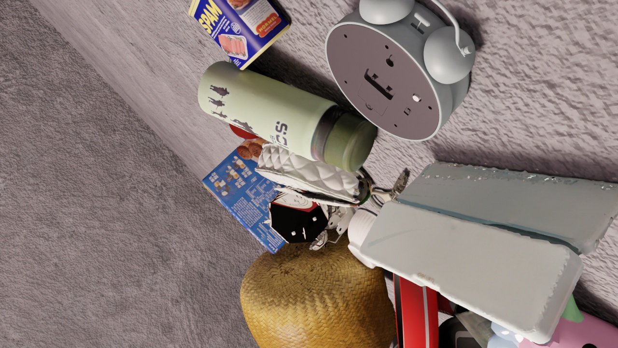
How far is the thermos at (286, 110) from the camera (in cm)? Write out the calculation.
Opposite edges: (200, 82), (370, 151)
True span parallel to the image plane ≈ 23.2 cm
Apparent span = √((370 − 200)² + (151 − 82)²) = 183 px
Focal length ≈ 440 px
Distance from the camera = focal length × true span / apparent span = 440 × 23.2 / 183 = 55.8 cm
